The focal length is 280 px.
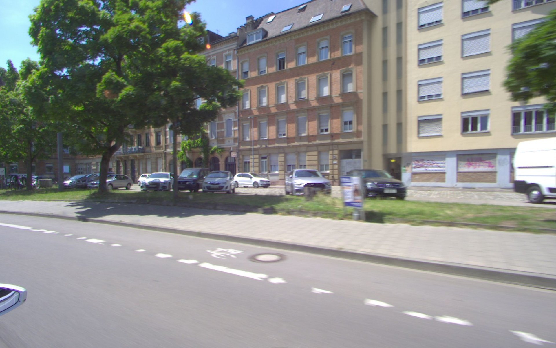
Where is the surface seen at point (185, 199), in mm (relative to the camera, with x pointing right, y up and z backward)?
(-4377, -939, -13399)

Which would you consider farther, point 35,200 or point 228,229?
point 35,200

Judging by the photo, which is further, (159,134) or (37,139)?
(159,134)

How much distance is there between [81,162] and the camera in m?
52.4

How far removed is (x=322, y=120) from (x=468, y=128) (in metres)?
13.0

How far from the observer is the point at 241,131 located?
3235 centimetres

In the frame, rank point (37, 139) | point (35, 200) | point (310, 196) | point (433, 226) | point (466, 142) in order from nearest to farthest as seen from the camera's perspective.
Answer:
1. point (433, 226)
2. point (310, 196)
3. point (35, 200)
4. point (466, 142)
5. point (37, 139)

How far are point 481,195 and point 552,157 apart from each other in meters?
5.77

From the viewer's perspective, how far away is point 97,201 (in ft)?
51.2

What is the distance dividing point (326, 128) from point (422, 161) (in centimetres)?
884

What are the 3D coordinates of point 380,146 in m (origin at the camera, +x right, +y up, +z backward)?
(8.74, 2.74, -24.33)

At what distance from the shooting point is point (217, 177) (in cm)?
1824

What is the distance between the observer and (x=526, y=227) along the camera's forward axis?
6330 millimetres

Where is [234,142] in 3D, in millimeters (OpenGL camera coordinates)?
(-5056, 4049, -32905)

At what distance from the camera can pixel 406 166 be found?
2336cm

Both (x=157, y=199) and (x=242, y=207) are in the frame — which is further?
(x=157, y=199)

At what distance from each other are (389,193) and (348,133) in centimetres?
1524

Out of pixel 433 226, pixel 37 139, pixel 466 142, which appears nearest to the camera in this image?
pixel 433 226

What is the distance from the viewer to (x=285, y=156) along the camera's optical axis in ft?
96.8

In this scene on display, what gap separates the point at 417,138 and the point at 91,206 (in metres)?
22.6

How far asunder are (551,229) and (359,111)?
5029 millimetres

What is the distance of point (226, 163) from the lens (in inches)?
1341

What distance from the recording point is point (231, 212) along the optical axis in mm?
10550
